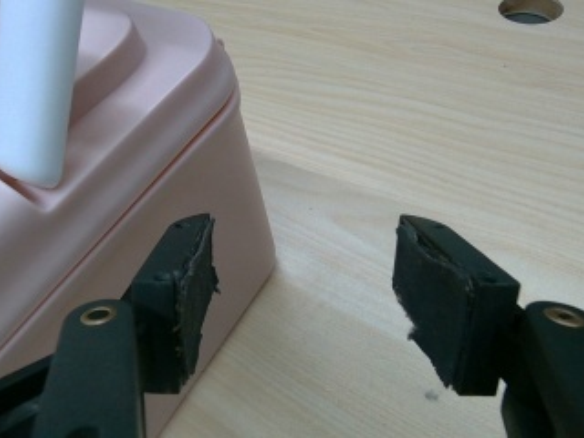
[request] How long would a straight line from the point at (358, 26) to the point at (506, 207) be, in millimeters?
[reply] 225 millimeters
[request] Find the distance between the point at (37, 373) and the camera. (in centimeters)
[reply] 6.2 centimeters
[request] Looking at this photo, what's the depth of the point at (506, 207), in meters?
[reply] 0.246 meters
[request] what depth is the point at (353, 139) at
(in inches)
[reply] 11.5 inches
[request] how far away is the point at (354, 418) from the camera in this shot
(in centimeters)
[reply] 19.0 centimeters
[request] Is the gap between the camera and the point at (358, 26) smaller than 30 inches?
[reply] yes
